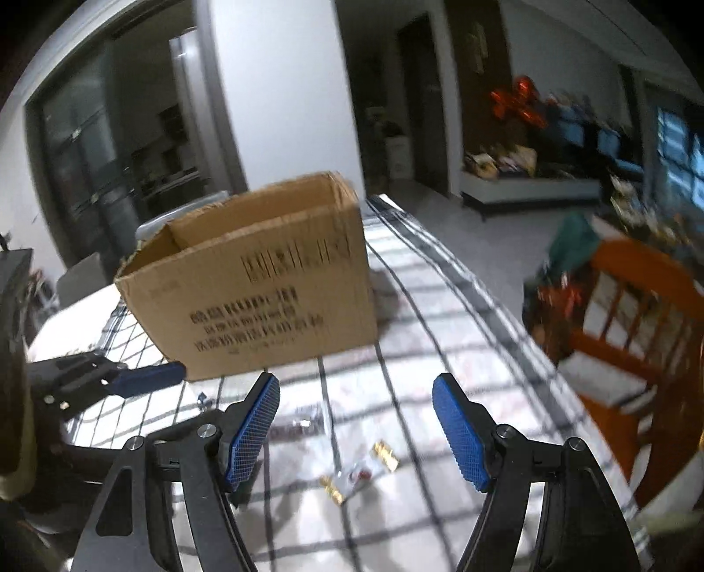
Is there a cardboard box in view? True or false?
true
Give the pixel coordinates of a checked tablecloth.
<440, 335>
Give me the depth of the point at <424, 113>. I need it in m. Tell me briefly.
I'd estimate 2.407 m.
Report the point-to-point distance between the gold-edged packet at <359, 471> and the point at <298, 198>. I need it in m. Tell me briefly.
approx 0.295 m
